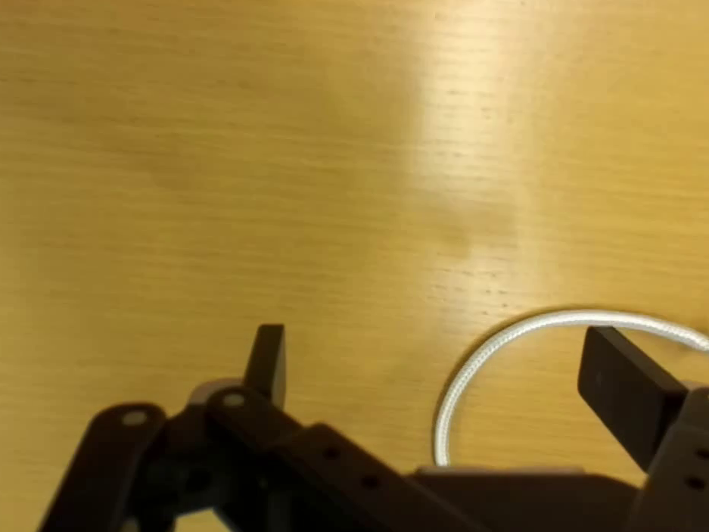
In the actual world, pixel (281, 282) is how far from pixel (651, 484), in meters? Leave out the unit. 0.167
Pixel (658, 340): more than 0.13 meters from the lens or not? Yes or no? yes
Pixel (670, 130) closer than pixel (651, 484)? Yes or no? no
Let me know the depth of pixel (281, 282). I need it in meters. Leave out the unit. 0.232
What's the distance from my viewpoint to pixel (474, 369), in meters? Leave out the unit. 0.243
